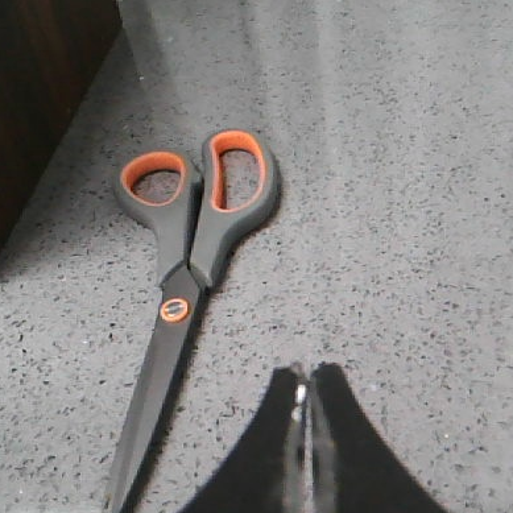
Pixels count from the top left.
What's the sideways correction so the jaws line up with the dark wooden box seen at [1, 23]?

Close to 5.3 in left.

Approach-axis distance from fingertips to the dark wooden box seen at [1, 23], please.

About 8.4 in.

